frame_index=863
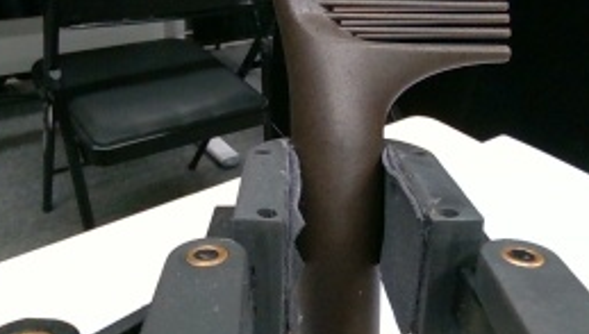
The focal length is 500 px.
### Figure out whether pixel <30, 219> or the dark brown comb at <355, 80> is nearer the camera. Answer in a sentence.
Pretty sure it's the dark brown comb at <355, 80>.

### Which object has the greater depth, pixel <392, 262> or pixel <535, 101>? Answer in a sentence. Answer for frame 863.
The farther one is pixel <535, 101>.

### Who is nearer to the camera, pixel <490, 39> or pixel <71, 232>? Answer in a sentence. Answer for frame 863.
It's pixel <490, 39>.

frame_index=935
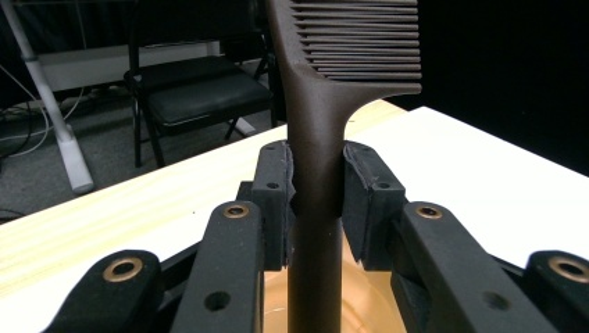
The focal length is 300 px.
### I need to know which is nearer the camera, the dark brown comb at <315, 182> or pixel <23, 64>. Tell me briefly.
Closer: the dark brown comb at <315, 182>

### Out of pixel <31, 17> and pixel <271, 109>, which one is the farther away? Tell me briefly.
Farther: pixel <31, 17>

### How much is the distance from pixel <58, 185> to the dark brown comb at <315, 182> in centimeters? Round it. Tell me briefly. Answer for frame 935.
Looks like 142 cm.

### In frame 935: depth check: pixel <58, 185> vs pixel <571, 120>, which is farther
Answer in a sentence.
My answer is pixel <58, 185>.

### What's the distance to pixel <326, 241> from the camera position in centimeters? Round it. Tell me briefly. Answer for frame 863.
10 cm.

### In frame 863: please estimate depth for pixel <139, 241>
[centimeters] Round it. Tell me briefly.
Maybe 35 cm.

